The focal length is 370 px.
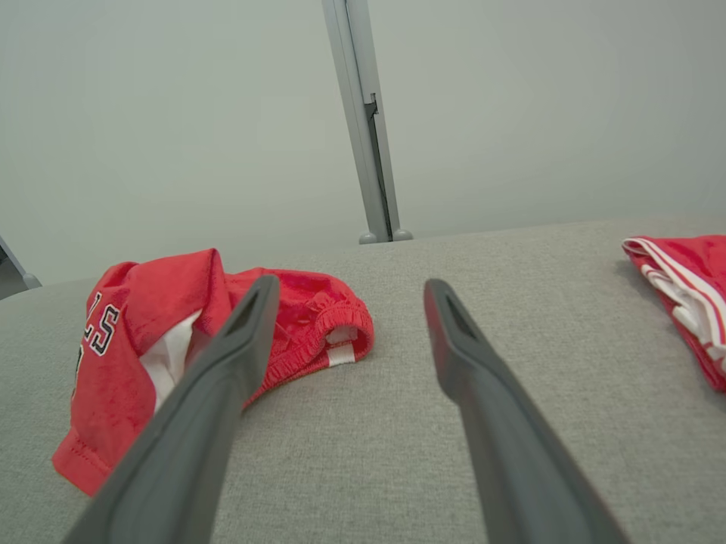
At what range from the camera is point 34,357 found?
362 mm

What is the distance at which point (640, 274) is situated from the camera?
0.302 meters

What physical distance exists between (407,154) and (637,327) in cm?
48.5

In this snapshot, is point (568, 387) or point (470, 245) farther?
point (470, 245)

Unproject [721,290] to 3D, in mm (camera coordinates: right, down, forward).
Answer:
(234, 12, 238)

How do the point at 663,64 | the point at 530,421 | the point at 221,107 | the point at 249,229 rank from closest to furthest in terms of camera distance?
the point at 530,421
the point at 663,64
the point at 221,107
the point at 249,229

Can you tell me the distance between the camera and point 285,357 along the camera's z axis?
262mm

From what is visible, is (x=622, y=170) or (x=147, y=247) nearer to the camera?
(x=622, y=170)

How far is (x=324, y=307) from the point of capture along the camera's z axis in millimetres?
256

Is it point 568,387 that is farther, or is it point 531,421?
point 568,387

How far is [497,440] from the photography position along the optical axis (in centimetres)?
6.4

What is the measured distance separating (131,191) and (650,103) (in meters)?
0.976

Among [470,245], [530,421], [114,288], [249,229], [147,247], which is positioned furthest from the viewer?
[147,247]

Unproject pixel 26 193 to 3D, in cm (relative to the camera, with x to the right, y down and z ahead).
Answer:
(-80.0, -18.8, 83.6)

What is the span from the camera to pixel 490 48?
55.0 centimetres

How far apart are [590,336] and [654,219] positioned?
23.6 centimetres

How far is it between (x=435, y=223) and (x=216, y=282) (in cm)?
55.9

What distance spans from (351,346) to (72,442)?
171 mm

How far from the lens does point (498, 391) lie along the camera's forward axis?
71mm

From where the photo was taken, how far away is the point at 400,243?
0.447 meters

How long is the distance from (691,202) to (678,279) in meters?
0.509

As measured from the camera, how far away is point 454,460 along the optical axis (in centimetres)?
19.8

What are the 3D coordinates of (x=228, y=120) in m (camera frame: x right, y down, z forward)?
(-0.249, -0.282, 0.673)
